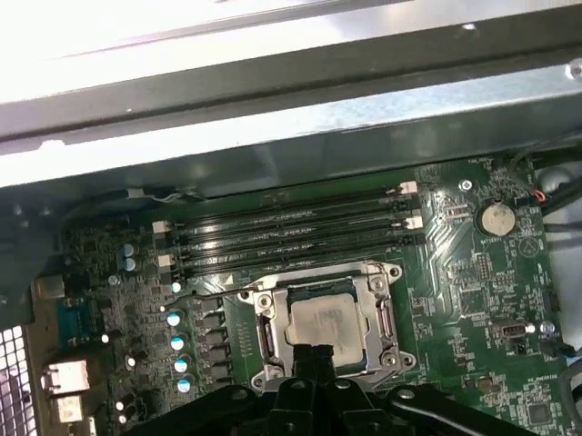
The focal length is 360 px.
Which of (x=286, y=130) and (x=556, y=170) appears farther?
(x=556, y=170)

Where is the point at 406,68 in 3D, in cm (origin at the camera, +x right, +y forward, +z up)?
(2.5, 7.6, 3.3)

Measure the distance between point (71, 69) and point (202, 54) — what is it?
2.9cm

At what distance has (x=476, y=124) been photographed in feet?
0.46

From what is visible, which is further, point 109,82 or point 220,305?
point 220,305

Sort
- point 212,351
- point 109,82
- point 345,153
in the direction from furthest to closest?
point 212,351
point 345,153
point 109,82

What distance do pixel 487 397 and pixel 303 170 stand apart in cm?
18.0

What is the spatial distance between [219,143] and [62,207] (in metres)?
0.14

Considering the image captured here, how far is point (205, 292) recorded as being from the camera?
227 mm

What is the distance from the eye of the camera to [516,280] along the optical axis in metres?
0.22

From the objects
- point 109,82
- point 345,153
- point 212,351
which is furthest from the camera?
point 212,351

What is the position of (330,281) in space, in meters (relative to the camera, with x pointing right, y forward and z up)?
(0.025, 0.219, -0.036)

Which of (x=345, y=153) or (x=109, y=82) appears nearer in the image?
(x=109, y=82)

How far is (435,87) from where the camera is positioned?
3.03 inches

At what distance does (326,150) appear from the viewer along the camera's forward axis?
153mm

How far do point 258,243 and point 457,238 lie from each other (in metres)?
0.12

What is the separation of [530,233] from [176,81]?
0.23 metres

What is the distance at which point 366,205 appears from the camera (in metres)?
0.22

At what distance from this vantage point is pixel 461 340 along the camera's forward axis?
0.22 metres

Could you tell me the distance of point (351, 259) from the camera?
22.3cm

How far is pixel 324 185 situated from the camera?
0.23m

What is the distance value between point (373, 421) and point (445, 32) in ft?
0.31

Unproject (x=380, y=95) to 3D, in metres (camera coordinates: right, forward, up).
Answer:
(0.020, 0.077, 0.027)
